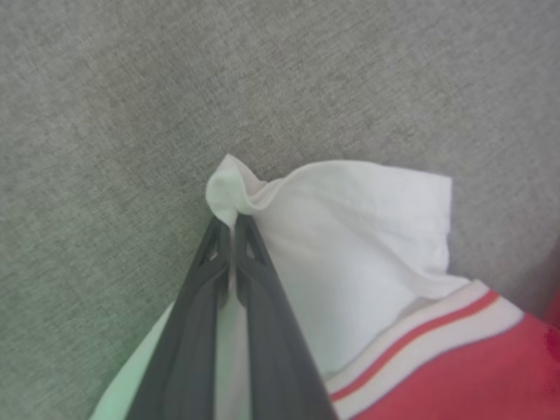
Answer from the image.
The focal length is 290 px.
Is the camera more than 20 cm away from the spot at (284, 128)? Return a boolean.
False
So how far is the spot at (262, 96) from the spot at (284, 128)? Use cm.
1.2 cm
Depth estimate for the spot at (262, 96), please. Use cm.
8.4 cm
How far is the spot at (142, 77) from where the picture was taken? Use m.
0.073 m
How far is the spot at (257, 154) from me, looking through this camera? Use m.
0.089 m
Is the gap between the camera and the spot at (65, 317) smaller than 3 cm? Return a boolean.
False
